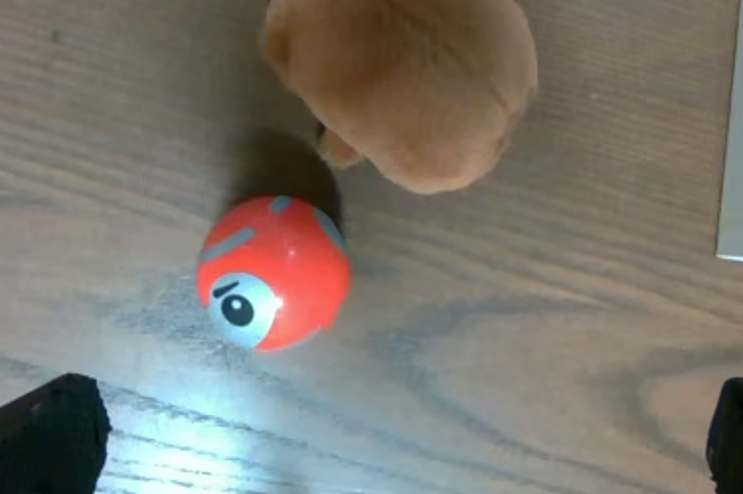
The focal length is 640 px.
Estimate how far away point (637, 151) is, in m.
0.314
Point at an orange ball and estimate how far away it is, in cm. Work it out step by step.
Position in the image: (271, 269)
Opposite edges: (205, 305), (341, 237)
Apparent span = sqrt((341 - 205)**2 + (305 - 237)**2) = 152 px
Physical span ~ 5.5 cm
Distance = focal length * physical span / apparent span = 640 * 5.5 / 152 = 23.2 cm
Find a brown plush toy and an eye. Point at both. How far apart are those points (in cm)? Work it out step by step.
Brown plush toy: at (396, 36), depth ~ 21.6 cm
Eye: at (246, 303), depth ~ 22.4 cm
Gap in the image plane ~ 10.5 cm
Depth gap = 22.4 - 21.6 = 0.8 cm
Total distance = sqrt(gap in the image plane**2 + depth gap**2) = sqrt(10.5**2 + 0.8**2) = 10.5 cm
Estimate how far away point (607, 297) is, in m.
0.307
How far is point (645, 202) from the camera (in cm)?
31.4
